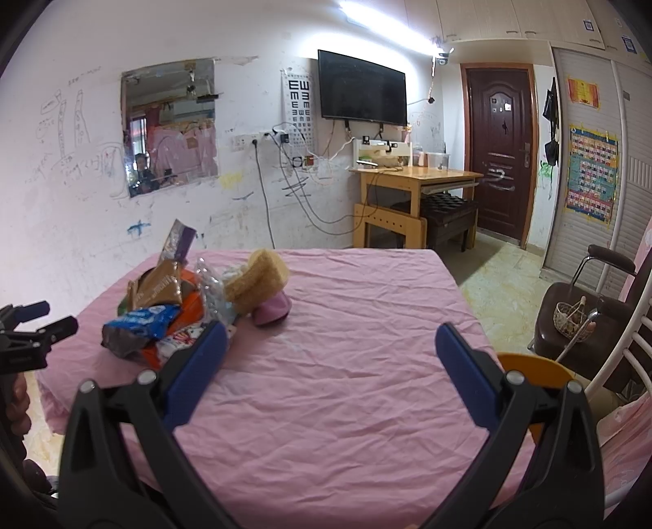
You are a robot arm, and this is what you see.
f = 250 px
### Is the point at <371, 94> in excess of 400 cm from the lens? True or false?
false

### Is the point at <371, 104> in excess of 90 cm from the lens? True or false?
true

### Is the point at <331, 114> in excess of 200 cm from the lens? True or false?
false

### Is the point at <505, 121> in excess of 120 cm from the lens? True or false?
true

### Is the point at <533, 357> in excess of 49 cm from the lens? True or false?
false

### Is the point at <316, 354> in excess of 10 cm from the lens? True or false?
true

